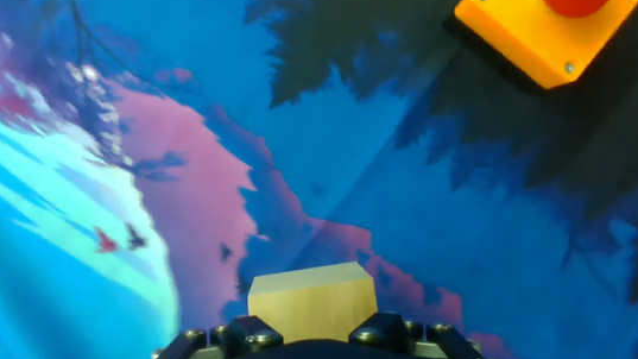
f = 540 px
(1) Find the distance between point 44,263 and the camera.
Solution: It's 360 millimetres away.
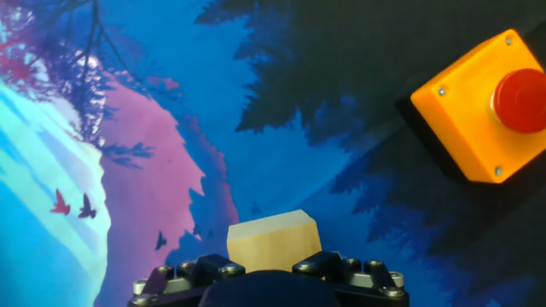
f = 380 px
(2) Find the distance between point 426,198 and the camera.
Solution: It's 311 millimetres away.
